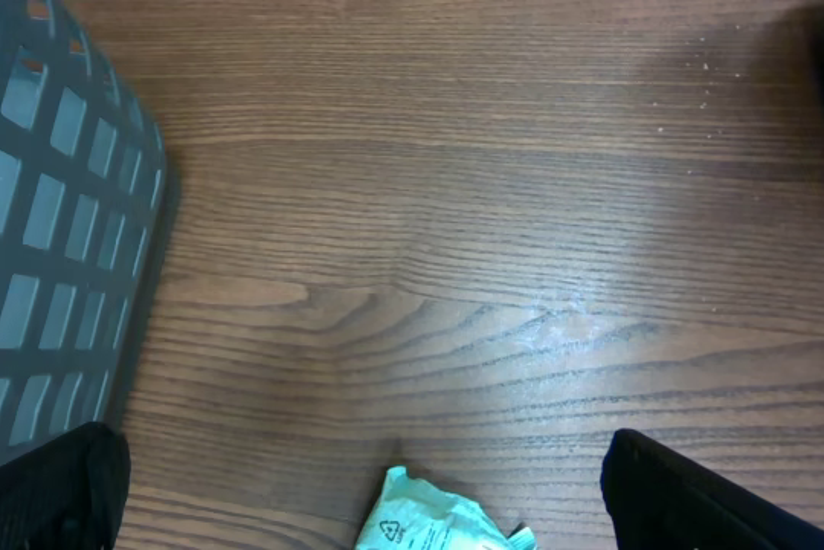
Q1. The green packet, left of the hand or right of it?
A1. The answer is right.

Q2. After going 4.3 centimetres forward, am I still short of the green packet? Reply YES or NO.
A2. YES

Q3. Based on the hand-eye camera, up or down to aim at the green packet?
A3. Camera frame says down.

